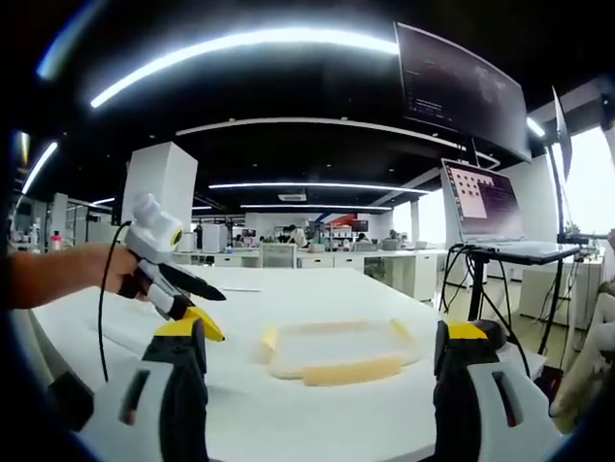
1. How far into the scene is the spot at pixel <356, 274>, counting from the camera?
Approximately 96.0 cm
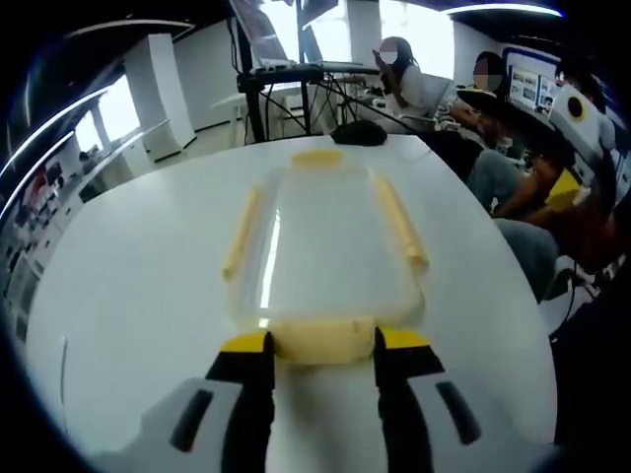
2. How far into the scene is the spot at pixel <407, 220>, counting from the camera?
Approximately 17.8 cm
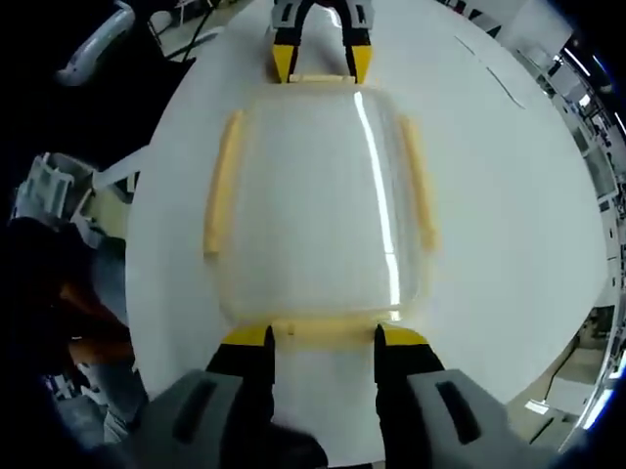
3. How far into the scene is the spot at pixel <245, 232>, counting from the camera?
Approximately 13.0 cm
